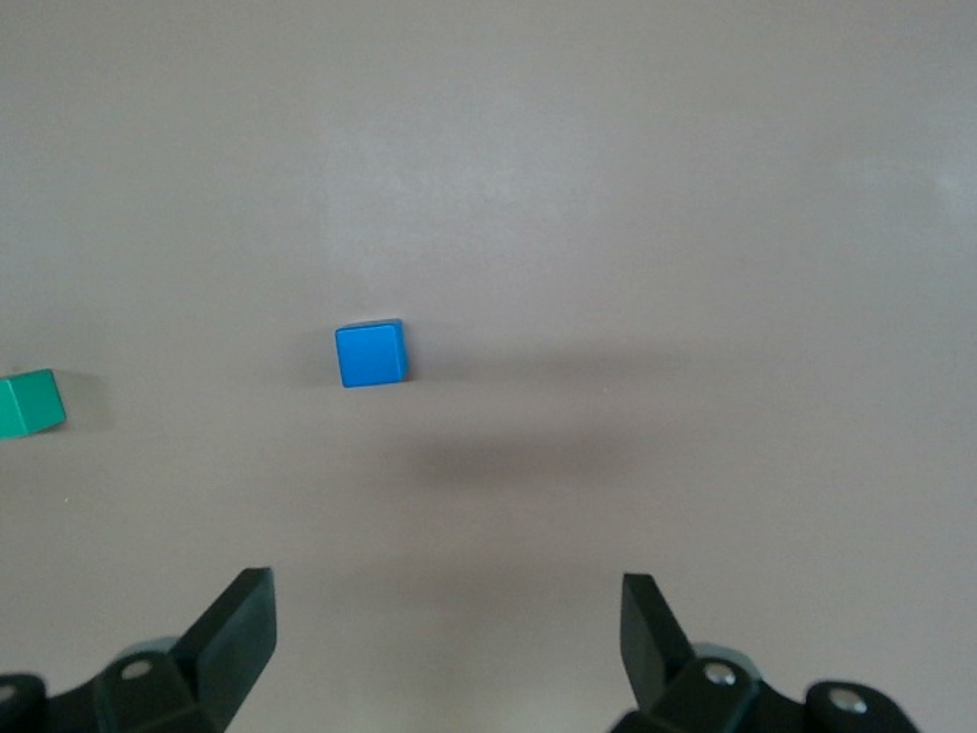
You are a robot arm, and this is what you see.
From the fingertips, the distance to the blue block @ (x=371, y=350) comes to 34.5 cm.
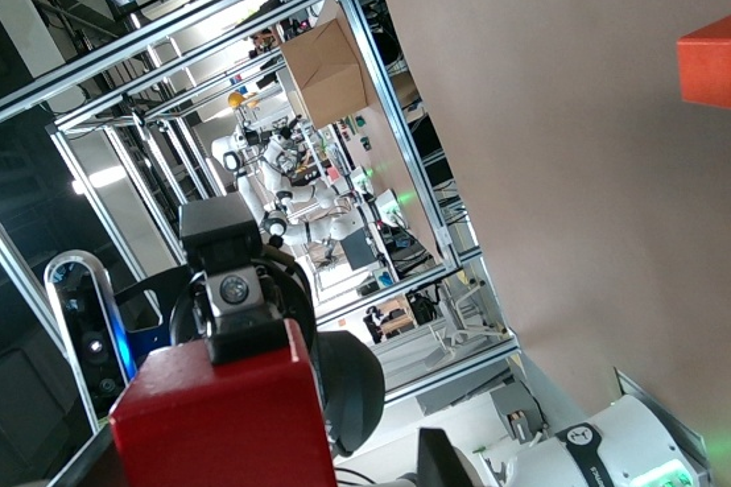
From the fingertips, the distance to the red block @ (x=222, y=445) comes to 4.5 cm.
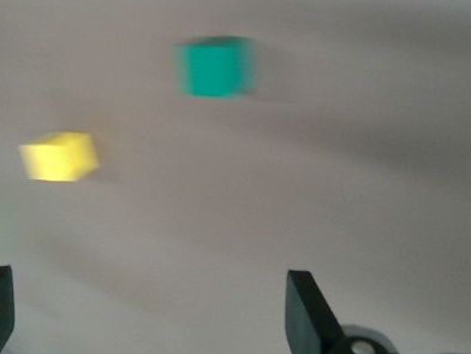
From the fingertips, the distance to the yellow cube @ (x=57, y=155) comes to 43.8 cm.
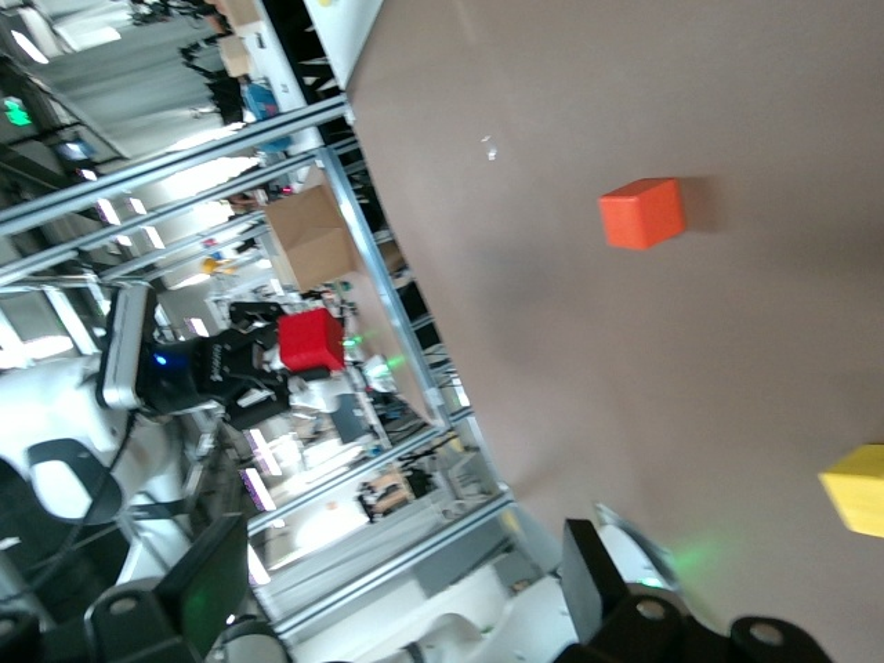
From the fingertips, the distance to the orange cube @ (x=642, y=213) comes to 38.1 cm.
